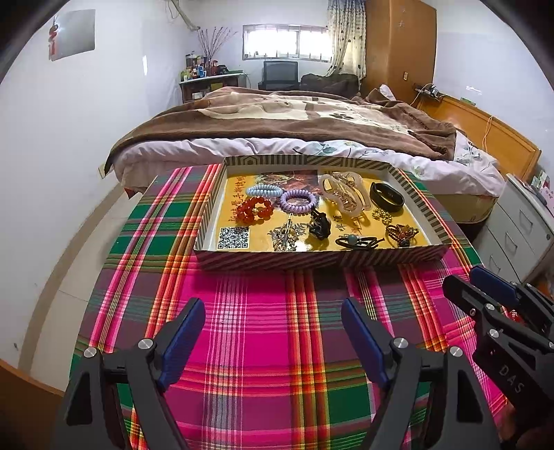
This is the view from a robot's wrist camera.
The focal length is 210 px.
What's the distance from my viewpoint to the plaid cloth at (277, 329)?
=> About 18.5 cm.
Tell me how far it is between the plaid cloth at (277, 329) and the point at (142, 354).
=> About 13.9 cm.
Estimate, in the real 3D scene, the distance from the tray at (312, 261) to the point at (161, 231).
=> About 21.3 cm.
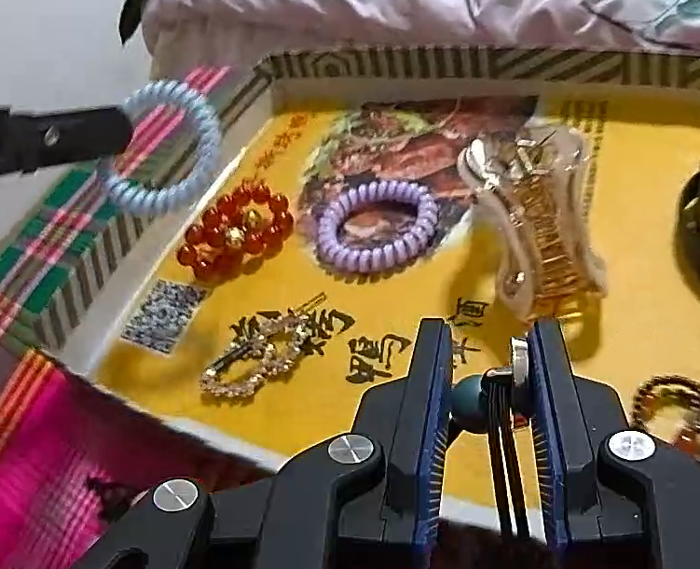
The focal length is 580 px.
What's the distance from my viewpoint to the point at (596, 97)?
=> About 26.6 cm.
Tell me how far it is between the point at (411, 283) and the point at (654, 489).
=> About 16.8 cm.
Estimate, in the real 3D scene, the distance from the point at (307, 11) to the point at (355, 349).
=> About 55.5 cm.
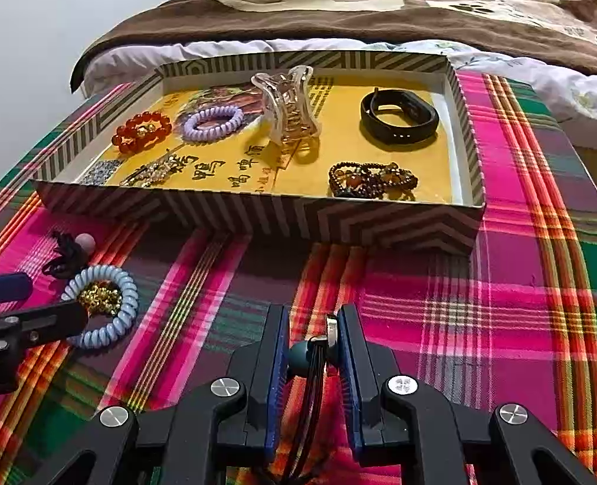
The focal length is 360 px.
What's the distance from my viewpoint to the teal bead pendant at (303, 355)?
=> About 11.0 cm.
Tell me how far it is between the striped tray at (253, 216) and the teal bead pendant at (303, 355).
=> About 10.1 cm.
Estimate, in the real 3D scene, the distance from the point at (553, 241) to the point at (358, 5).
=> About 92.8 cm.
